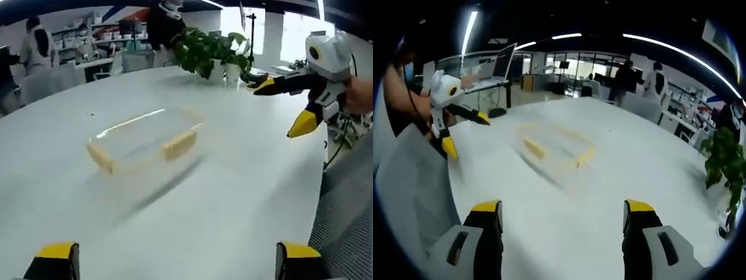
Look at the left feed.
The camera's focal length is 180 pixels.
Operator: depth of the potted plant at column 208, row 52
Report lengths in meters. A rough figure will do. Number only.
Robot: 0.76
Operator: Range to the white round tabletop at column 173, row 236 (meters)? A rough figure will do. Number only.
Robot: 0.19
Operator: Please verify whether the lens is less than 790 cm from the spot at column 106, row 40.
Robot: Yes
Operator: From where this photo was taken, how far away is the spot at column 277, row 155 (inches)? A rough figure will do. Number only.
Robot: 13
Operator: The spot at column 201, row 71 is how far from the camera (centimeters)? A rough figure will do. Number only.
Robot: 83
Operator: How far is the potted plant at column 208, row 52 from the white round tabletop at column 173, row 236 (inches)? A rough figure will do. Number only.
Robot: 30
